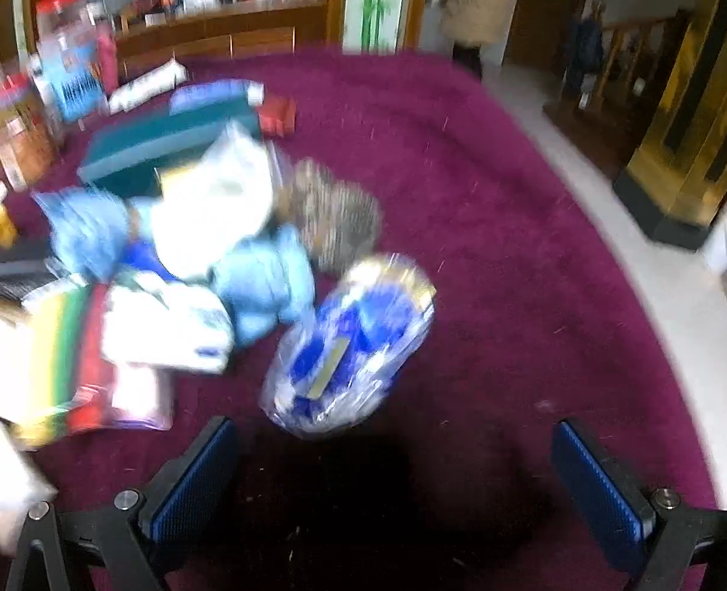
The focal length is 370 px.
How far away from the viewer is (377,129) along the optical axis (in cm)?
33.0

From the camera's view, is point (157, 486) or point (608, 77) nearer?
point (157, 486)

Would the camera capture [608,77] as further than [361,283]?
Yes

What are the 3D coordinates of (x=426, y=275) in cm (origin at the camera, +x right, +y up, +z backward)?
(3.6, 1.1, -20.5)

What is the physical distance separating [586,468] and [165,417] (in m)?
0.157

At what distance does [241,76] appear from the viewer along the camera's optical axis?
450 millimetres

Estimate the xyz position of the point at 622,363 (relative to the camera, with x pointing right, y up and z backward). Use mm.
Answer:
(144, -37, -166)

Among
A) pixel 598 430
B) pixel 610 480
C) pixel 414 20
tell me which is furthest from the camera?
pixel 414 20

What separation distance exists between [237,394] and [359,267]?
0.264 feet

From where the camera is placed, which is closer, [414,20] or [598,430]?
[598,430]

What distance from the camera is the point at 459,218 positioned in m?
0.243

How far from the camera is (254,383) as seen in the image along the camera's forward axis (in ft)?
0.516

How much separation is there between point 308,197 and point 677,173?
204.5 cm

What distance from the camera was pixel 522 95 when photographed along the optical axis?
2817mm

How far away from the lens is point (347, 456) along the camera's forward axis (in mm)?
138

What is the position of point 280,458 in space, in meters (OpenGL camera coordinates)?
(-0.035, -0.065, -0.136)

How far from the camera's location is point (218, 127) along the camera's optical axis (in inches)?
8.96

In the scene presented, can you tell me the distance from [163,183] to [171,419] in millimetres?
163

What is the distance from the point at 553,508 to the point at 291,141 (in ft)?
1.081

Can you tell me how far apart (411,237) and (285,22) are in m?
1.107

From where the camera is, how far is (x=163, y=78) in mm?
448

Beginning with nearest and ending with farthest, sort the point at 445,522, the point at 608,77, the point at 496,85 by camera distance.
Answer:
1. the point at 445,522
2. the point at 608,77
3. the point at 496,85

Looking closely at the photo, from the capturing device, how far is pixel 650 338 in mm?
177
